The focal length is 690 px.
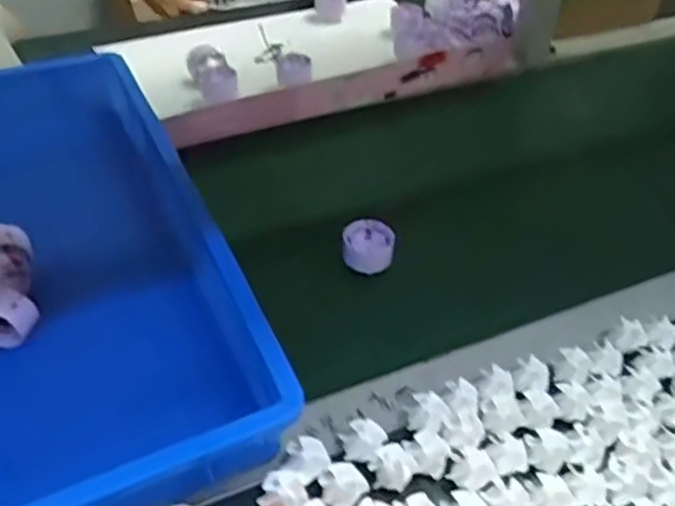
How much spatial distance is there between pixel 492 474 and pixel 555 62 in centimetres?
69.0

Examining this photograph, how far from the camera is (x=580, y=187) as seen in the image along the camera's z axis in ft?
3.542

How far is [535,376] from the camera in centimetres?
55.3

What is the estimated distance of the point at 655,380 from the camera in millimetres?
547

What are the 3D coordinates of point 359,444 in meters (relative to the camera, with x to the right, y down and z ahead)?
(0.016, 0.140, 0.507)

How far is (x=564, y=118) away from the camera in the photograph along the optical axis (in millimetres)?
1032

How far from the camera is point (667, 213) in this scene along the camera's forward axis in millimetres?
944

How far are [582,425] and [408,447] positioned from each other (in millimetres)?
137

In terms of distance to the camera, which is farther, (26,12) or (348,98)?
(26,12)

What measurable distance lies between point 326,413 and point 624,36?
895 mm

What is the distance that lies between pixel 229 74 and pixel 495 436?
0.567m

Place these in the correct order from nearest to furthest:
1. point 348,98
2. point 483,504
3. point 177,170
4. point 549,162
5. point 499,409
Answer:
1. point 483,504
2. point 499,409
3. point 177,170
4. point 348,98
5. point 549,162

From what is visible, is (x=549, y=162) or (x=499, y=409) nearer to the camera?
(x=499, y=409)

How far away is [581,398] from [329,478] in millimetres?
207

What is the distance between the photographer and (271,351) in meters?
0.502

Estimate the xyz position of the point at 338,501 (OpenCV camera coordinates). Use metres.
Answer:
(0.001, 0.173, 0.483)

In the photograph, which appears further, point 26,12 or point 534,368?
point 26,12

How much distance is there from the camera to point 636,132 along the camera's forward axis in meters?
0.925

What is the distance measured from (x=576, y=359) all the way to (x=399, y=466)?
181 mm

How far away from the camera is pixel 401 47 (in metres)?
0.963

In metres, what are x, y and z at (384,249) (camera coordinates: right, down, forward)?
(0.045, -0.004, 0.652)

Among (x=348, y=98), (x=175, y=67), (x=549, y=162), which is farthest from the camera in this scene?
(x=549, y=162)

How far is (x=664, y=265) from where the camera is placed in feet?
3.308
